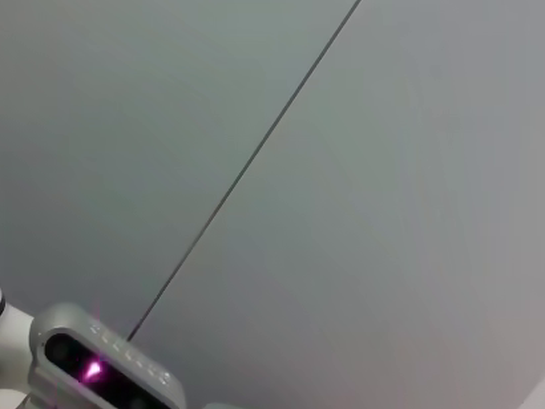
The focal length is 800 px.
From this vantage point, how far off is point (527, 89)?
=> about 783 millimeters
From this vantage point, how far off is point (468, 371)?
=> about 883 millimeters
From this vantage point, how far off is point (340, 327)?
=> about 853 millimeters
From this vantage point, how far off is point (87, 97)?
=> about 747 millimeters
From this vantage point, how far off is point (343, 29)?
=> about 746 millimeters
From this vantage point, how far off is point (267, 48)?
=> about 746 millimeters
